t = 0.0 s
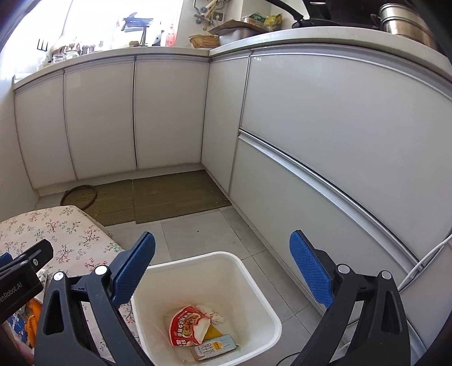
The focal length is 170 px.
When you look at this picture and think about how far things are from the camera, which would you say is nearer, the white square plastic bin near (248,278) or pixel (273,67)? the white square plastic bin near (248,278)
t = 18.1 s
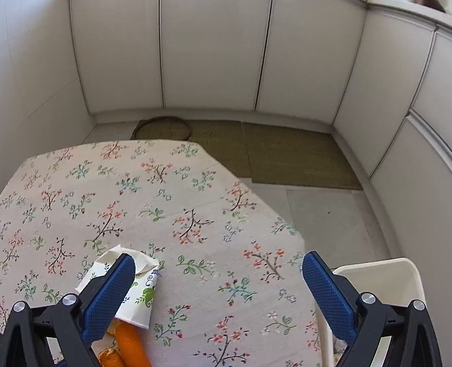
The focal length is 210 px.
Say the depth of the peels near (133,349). about 13.6 cm
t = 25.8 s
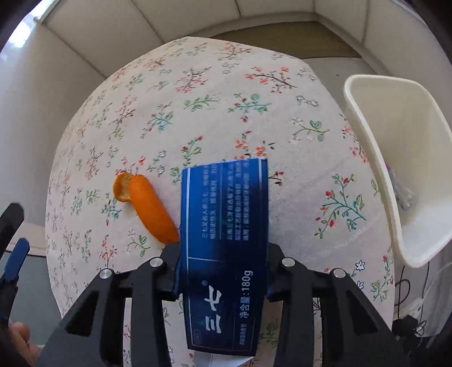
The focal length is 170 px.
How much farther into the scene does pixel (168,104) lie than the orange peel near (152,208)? about 6.2 cm
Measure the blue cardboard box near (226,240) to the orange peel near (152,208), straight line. about 8.4 cm
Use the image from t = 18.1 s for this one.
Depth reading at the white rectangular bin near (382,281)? about 27.3 cm
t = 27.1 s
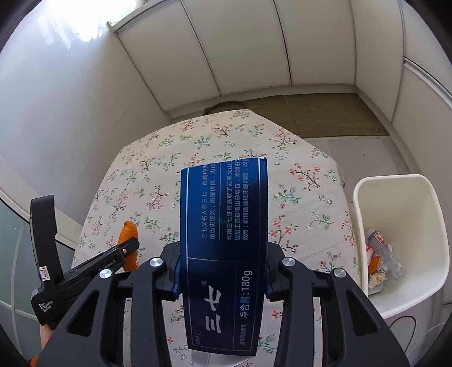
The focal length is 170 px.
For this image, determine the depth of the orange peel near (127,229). about 22.1 cm
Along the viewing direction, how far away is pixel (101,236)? about 33.3 cm
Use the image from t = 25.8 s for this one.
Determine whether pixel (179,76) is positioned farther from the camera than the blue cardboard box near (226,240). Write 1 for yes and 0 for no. 1
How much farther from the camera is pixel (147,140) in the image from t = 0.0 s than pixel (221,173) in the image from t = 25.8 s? 79.2 cm
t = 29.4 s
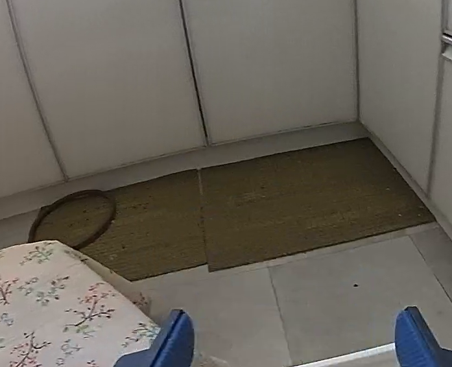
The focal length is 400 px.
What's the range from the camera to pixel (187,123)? about 100.1 cm
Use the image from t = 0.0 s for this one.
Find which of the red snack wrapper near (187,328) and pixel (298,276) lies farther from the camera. pixel (298,276)
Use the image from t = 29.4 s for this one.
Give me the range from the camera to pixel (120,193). about 108.6 cm
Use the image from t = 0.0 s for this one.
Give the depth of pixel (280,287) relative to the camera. about 52.5 cm
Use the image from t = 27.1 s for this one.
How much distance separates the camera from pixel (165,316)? about 19.9 cm
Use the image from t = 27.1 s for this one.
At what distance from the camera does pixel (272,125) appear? about 37.0 cm
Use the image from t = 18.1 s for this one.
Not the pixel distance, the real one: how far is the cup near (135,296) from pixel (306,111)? about 96.3 cm
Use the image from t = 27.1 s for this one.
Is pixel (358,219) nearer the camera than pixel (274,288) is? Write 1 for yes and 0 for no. 0
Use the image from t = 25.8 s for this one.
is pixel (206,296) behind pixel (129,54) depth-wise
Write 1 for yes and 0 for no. 0
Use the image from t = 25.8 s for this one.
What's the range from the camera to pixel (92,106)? about 27.2 cm
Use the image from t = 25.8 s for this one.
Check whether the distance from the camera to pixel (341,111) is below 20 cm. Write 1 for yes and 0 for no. 1
